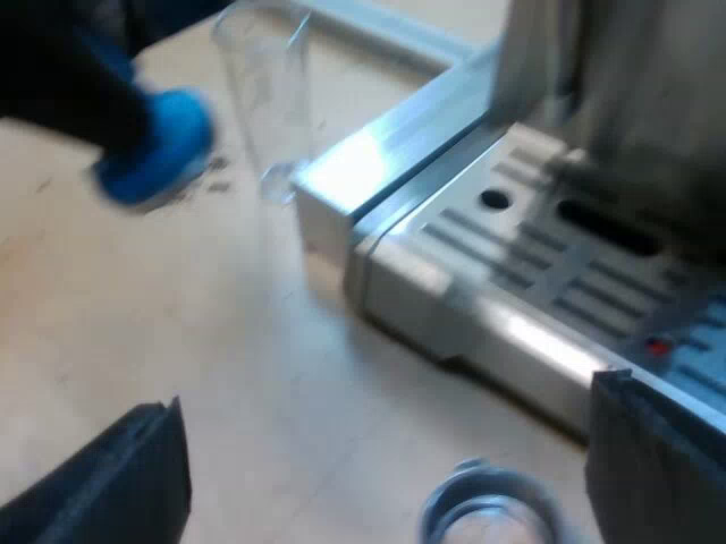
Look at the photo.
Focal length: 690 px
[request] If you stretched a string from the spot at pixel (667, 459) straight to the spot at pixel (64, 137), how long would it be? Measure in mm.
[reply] 211 mm
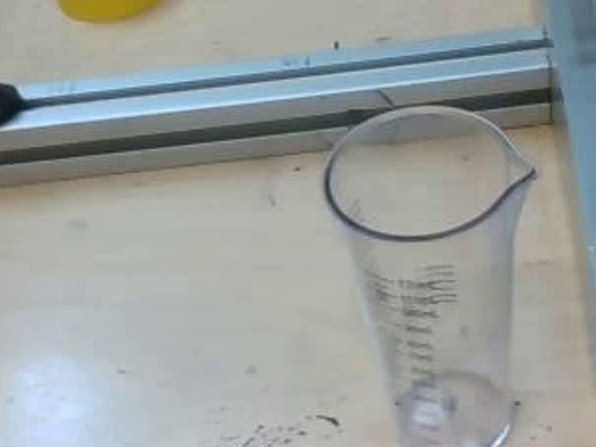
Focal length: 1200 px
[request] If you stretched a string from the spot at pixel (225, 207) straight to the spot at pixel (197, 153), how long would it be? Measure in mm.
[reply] 32 mm
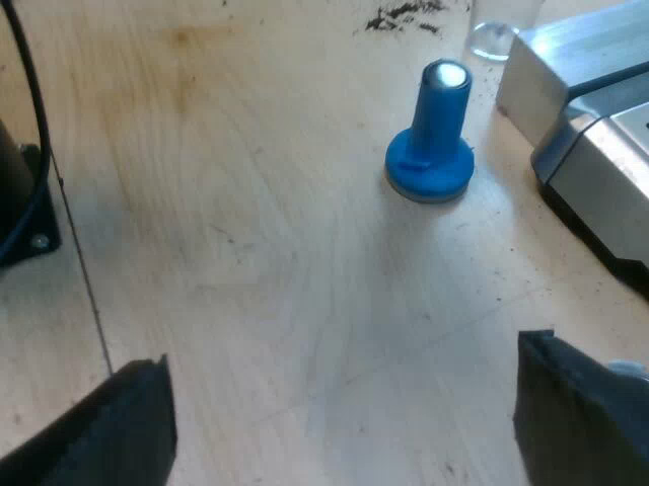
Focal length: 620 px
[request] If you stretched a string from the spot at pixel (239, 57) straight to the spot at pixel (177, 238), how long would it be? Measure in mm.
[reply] 152 mm
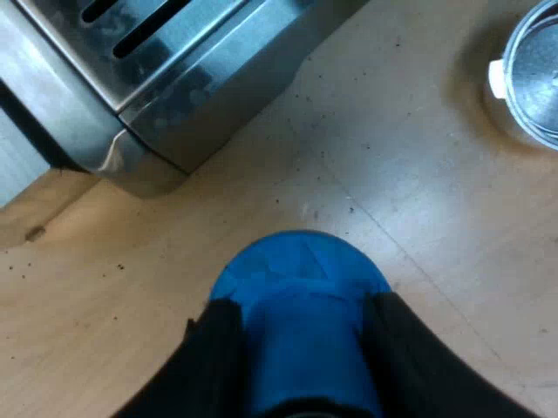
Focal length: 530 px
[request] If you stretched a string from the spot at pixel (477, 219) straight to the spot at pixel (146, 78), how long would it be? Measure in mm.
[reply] 149 mm
